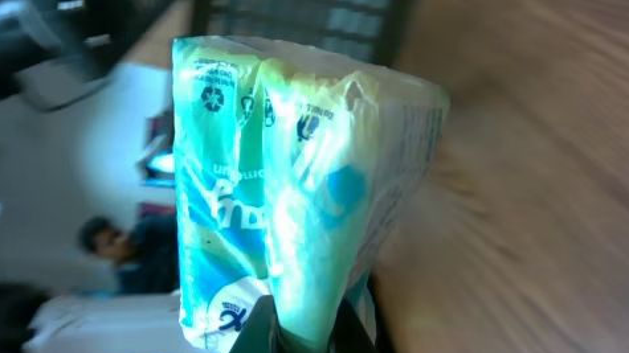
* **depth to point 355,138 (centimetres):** 7
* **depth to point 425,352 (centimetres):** 42
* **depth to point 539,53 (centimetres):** 33
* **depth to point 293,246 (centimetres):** 8
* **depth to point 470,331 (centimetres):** 36
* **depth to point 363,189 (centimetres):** 7
